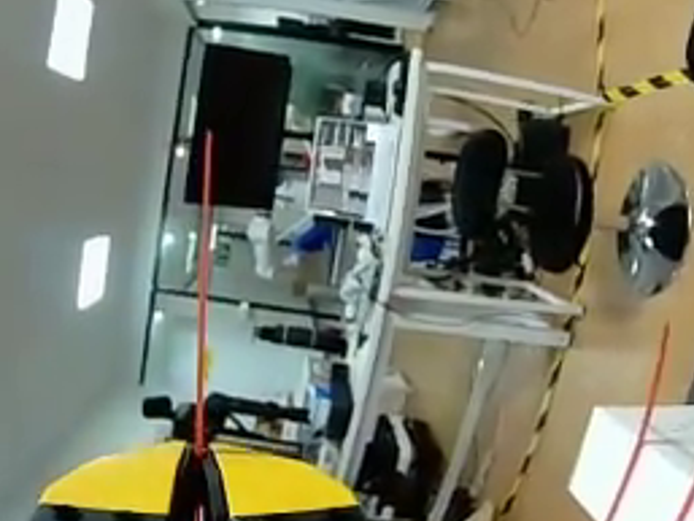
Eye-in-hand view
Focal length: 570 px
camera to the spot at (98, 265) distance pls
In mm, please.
~4510 millimetres
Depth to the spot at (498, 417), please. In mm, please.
~2460 millimetres
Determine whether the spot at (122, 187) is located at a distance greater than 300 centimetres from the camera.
yes
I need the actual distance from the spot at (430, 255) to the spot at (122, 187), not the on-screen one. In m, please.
~2.919 metres
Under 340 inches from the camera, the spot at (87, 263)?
yes
